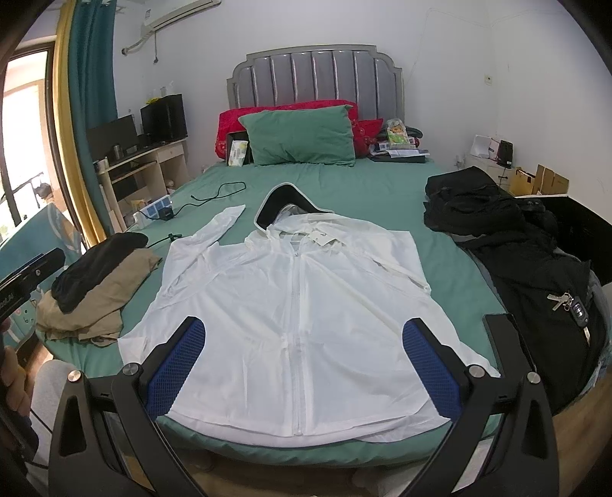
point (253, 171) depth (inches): 49.1
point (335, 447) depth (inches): 8.0
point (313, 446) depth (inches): 8.2
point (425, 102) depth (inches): 60.7
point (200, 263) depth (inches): 20.9
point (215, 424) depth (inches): 9.0
